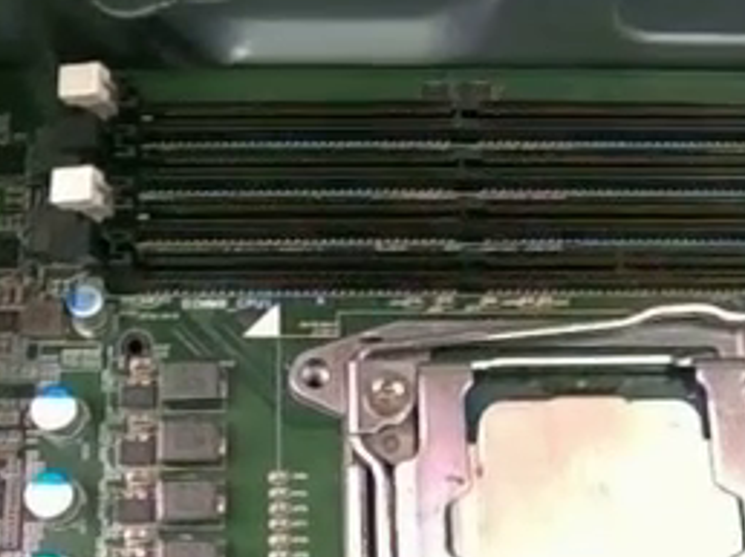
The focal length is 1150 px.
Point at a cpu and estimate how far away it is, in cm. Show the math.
Pixel: (604, 529)
Opposite edges: (454, 526), (743, 526)
Size in pixels = 743 − 454 = 289 px
Real size ≈ 5.0 cm
Depth = focal length × real size ÷ size in pixels = 1150 × 5.0 ÷ 289 = 19.9 cm
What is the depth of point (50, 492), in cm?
19.3
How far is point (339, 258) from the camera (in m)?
0.212
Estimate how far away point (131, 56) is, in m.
0.223
